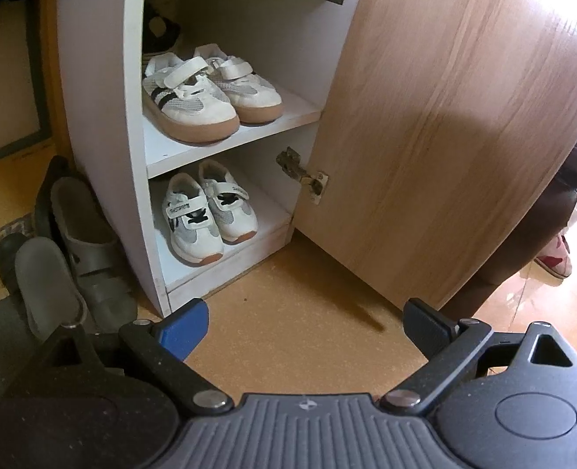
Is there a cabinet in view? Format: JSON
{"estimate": true}
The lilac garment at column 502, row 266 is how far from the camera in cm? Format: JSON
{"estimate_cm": null}
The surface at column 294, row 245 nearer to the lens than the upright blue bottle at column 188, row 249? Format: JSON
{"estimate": null}
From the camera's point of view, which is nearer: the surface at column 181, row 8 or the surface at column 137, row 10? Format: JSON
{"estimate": "surface at column 137, row 10"}
